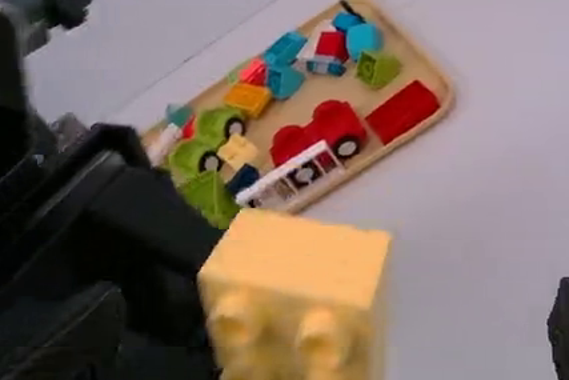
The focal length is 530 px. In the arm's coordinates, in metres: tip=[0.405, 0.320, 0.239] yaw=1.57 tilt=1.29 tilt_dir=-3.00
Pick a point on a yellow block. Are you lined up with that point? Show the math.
Yellow block: pixel (297, 304)
Spot straight below the gripper: (341, 309)
Gap right in the image ≈ -0.006 m
Gap up in the image ≈ 0.000 m
Image right, in the arm's axes = (cos(yaw), sin(yaw)) = (cos(1.57), sin(1.57)) = (0.001, 1.000)
Image up, in the arm's axes = (-sin(yaw), cos(yaw)) = (-1.000, 0.001)
Move = gap right × image right + gap up × image up = -0.006 × (0.001, 1.000) + 0.000 × (-1.000, 0.001) = (0.000, -0.006) m
Goal = tip + move = (0.405, 0.320) + (0.000, -0.006) = (0.405, 0.314) m
Distance to move = √(0.000² + (-0.006)²) = 0.006 m
Lined up (within 0.02 m)? 0.006 < 0.02, so yes
